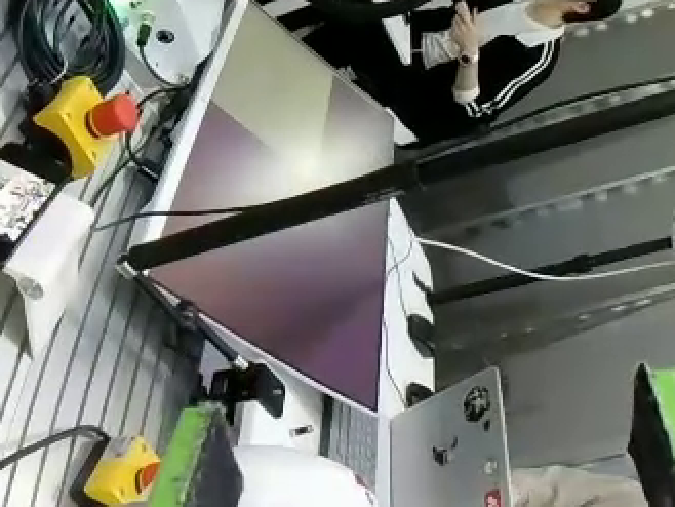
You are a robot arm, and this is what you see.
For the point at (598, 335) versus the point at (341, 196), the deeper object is the point at (598, 335).
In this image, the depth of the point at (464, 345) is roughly 3.1 m.
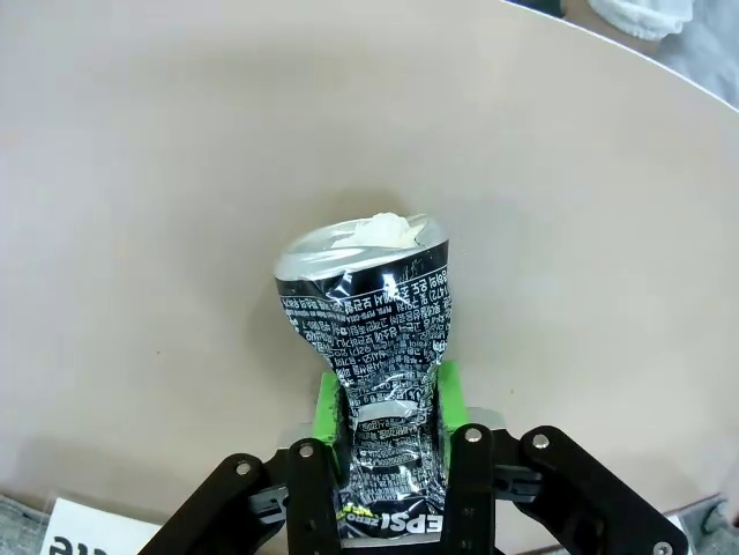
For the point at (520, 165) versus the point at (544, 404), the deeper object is the point at (544, 404).
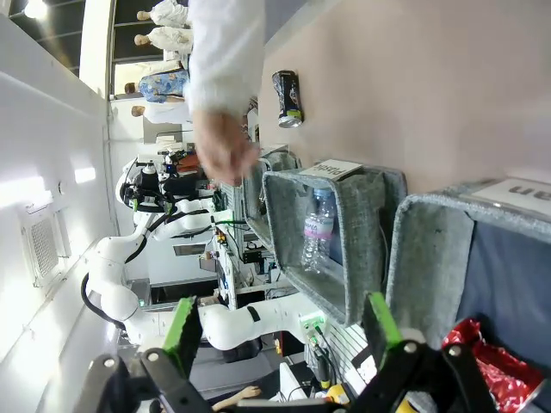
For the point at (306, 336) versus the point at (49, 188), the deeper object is the point at (49, 188).
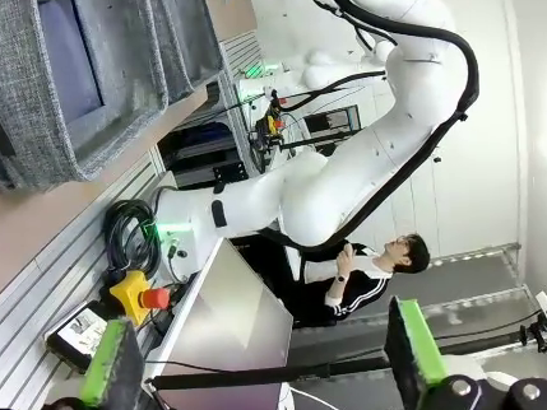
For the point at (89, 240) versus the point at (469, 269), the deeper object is the point at (469, 269).
